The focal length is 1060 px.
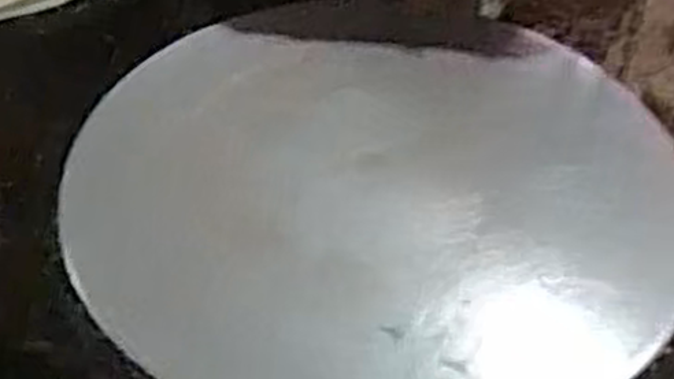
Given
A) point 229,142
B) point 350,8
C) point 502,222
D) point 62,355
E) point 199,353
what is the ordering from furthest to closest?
point 62,355, point 350,8, point 229,142, point 502,222, point 199,353

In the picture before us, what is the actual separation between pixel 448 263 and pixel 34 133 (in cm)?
45.5

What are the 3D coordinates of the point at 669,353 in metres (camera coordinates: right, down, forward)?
(0.175, 0.087, 0.590)

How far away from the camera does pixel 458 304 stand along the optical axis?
59.6cm

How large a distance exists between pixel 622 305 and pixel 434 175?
140 millimetres

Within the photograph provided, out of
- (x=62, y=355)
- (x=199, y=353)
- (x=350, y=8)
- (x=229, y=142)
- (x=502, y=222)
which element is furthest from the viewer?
(x=62, y=355)

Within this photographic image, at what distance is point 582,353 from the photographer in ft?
1.899

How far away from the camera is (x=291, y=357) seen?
0.574 metres

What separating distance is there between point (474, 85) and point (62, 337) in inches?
22.21

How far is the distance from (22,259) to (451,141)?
511 millimetres

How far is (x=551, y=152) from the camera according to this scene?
2.276 ft

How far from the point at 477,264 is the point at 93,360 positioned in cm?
59.2

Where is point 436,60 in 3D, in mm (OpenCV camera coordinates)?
(69, -91, 760)

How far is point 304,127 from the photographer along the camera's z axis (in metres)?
0.718

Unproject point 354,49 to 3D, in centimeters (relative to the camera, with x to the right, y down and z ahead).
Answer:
(1.2, -10.0, 76.7)

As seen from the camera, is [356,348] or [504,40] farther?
[504,40]

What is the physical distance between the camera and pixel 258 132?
0.717 m

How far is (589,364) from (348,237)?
0.494ft

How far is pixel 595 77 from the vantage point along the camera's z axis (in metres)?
0.750

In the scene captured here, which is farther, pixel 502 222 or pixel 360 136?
pixel 360 136

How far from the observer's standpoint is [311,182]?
67.6 centimetres

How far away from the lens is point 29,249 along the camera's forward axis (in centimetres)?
101.7

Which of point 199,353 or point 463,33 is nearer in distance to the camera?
point 199,353
